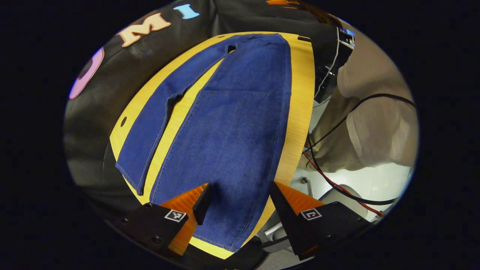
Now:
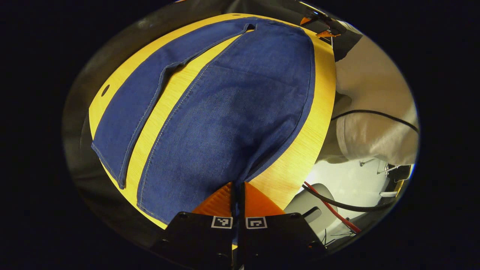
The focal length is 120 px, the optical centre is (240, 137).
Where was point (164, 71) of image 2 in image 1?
[167, 102]
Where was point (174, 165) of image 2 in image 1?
[181, 170]
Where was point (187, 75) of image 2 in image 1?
[186, 103]
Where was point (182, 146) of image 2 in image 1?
[187, 153]
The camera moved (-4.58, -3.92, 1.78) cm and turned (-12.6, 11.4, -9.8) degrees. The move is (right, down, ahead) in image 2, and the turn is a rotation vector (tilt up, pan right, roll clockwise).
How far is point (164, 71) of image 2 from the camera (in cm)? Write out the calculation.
Same point in image 1: (167, 102)
Lens distortion: too large to triangulate
Estimated depth ≈ 15.9 cm
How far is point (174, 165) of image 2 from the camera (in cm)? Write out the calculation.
Same point in image 1: (181, 170)
Lens distortion: too large to triangulate
Estimated depth ≈ 14.2 cm
